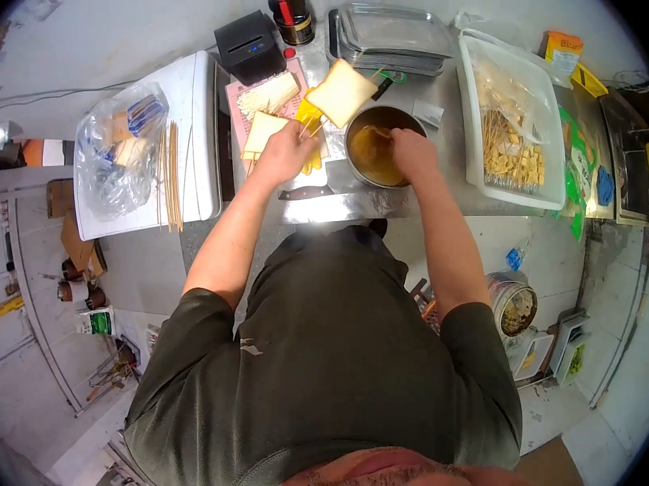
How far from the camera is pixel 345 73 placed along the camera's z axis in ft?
1.091

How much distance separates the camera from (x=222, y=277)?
332 millimetres

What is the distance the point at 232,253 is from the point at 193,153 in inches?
15.23

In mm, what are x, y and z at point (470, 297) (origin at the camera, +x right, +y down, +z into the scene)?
(214, 76, 312)

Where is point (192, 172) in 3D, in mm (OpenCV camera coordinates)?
(-338, -187, 567)

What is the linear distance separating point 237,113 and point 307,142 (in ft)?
1.053

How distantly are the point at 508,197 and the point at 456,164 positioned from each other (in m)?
0.162

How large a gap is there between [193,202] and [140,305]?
5.559ft

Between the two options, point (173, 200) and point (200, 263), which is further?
point (173, 200)

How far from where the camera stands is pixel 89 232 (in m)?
0.601

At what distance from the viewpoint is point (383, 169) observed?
22.17 inches

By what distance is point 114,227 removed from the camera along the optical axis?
0.602 m

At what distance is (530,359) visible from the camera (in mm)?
1352

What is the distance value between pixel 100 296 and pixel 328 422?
235.7cm

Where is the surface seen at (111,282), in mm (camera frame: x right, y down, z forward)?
(-1788, 321, 1521)

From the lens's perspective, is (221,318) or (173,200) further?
(173,200)

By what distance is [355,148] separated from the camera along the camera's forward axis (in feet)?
1.844

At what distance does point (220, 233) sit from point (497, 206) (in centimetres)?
65.8

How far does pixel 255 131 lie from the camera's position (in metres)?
0.521

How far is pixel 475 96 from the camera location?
1.336 ft
